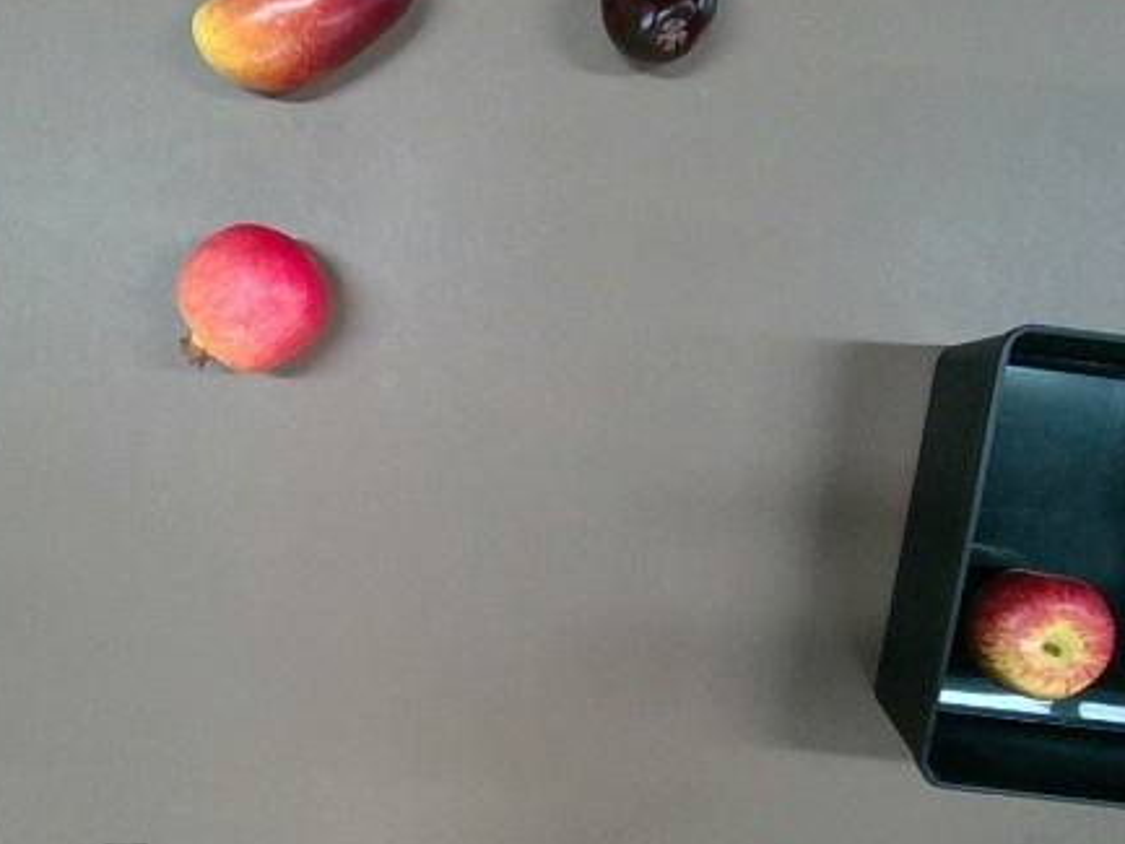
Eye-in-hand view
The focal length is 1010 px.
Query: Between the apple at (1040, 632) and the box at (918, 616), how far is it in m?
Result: approximately 0.064 m
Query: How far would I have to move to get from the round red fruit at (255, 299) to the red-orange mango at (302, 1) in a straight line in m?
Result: approximately 0.154 m
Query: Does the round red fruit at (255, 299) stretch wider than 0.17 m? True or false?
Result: false
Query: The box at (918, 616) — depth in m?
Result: approximately 0.566 m
